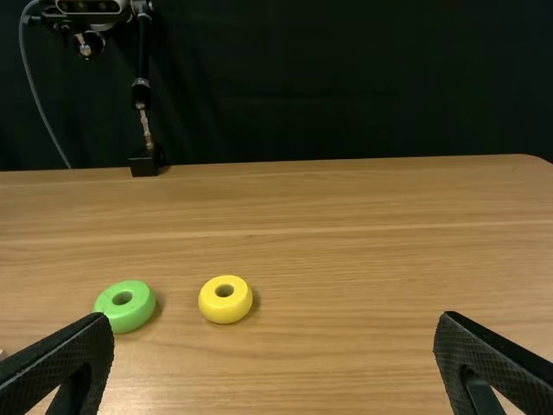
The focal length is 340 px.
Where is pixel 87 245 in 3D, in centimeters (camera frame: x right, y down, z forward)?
(-22.8, 4.5, 41.5)

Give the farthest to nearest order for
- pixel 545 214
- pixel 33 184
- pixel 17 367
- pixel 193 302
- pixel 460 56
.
pixel 460 56 > pixel 33 184 > pixel 545 214 > pixel 193 302 > pixel 17 367

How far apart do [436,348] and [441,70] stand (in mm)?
693

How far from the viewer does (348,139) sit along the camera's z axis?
719 mm

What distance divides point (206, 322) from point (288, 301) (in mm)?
78

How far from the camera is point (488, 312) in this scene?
11.78 inches

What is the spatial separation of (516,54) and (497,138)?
6.55 inches

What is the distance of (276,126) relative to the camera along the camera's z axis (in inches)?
27.96

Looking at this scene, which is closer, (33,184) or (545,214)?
(545,214)

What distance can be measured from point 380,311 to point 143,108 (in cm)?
49.9

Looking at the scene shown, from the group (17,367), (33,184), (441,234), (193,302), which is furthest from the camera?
(33,184)

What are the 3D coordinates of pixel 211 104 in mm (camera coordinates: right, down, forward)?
(-123, -216, 690)

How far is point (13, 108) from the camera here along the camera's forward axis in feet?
2.245

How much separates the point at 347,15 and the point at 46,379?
68.4 cm

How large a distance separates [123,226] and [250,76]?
38.9 centimetres

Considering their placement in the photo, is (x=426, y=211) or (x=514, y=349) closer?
(x=514, y=349)

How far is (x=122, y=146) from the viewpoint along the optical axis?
0.725 m

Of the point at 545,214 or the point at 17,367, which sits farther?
the point at 545,214

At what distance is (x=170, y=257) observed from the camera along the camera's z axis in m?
0.387

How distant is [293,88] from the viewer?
2.196 feet

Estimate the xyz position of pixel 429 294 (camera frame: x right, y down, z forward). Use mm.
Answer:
(152, 82, 321)

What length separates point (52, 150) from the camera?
73.1cm

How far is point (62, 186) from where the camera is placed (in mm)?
567
